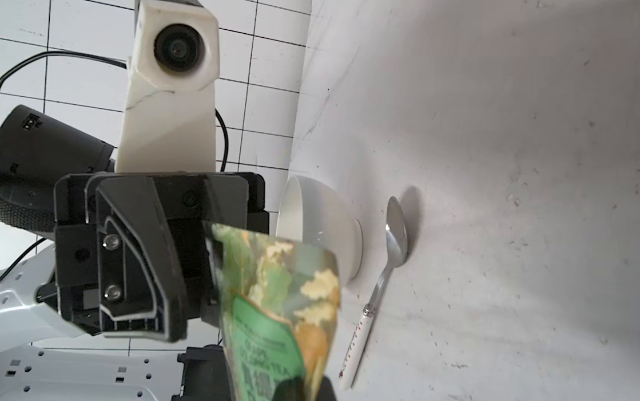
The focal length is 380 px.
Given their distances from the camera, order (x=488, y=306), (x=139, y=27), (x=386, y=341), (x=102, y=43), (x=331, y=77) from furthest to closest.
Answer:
(x=102, y=43) → (x=331, y=77) → (x=386, y=341) → (x=488, y=306) → (x=139, y=27)

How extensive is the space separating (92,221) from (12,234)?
0.657 m

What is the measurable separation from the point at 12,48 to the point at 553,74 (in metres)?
0.763

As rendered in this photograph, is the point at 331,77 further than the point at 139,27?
Yes

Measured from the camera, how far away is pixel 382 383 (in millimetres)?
290

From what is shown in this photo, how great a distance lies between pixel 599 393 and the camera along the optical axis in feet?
0.460

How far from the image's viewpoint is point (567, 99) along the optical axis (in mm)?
161

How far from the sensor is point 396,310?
28.1 centimetres

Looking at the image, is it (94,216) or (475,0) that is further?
(475,0)

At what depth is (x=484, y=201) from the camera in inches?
8.00

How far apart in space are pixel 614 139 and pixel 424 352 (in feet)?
0.504

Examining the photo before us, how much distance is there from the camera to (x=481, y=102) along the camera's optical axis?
212 millimetres

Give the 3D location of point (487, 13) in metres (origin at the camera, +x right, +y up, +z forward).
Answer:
(0.093, 0.098, 0.214)

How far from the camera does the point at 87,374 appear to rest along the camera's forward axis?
405mm

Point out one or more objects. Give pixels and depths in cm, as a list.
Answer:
- spoon (376, 295): 30.5 cm

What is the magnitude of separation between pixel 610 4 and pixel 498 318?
0.426 ft

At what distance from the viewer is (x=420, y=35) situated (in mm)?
283

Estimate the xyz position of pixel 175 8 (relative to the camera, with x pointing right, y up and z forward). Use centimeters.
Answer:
(-6.9, 8.6, 17.6)
